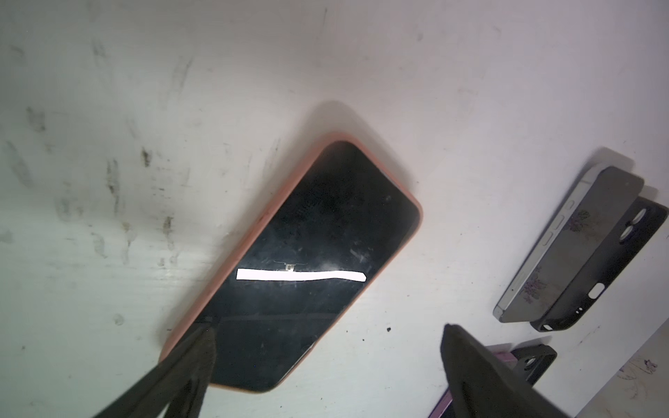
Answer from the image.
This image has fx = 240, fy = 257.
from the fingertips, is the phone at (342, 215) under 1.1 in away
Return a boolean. false
